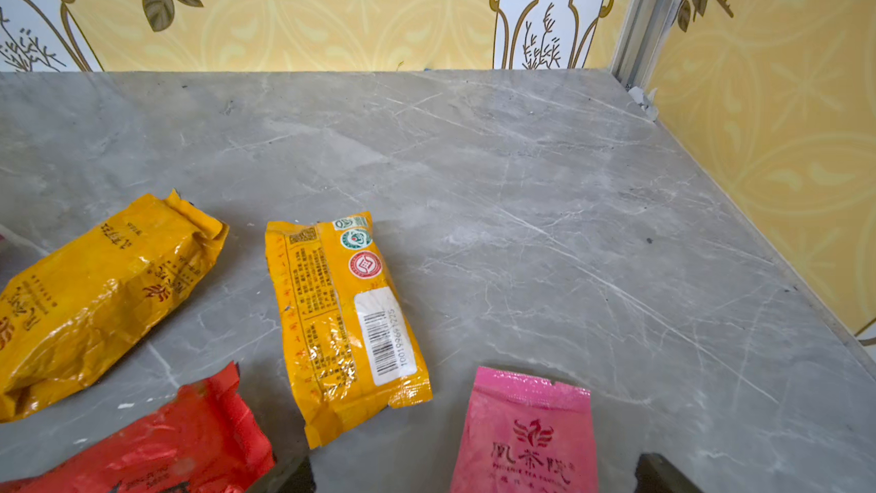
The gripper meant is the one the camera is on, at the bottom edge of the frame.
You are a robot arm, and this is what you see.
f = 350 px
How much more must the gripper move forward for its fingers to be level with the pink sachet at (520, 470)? Approx. 0.023 metres.
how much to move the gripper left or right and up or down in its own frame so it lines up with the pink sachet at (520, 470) 0.019 metres to the right; 0.032 metres down.
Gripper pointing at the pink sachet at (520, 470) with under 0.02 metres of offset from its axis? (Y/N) N
